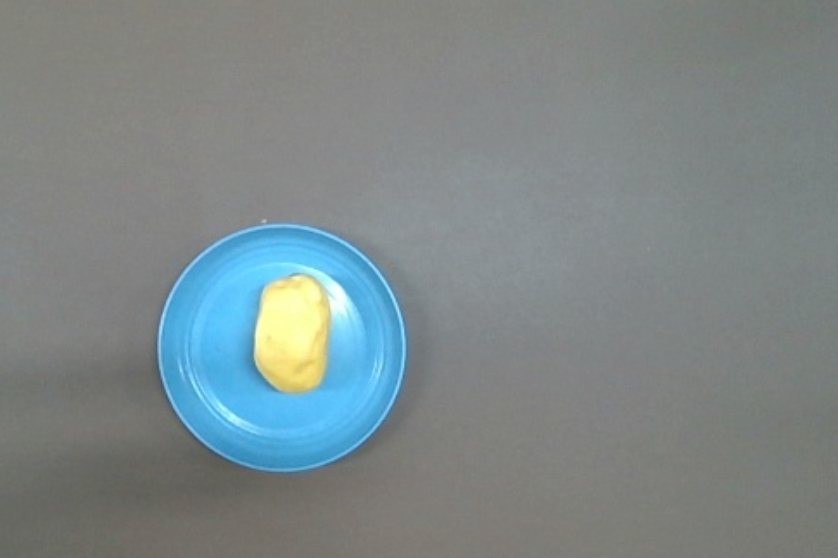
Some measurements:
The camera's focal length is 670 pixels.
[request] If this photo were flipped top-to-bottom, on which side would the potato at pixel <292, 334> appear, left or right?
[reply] left
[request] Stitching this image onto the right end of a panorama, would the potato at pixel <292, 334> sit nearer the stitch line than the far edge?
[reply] yes
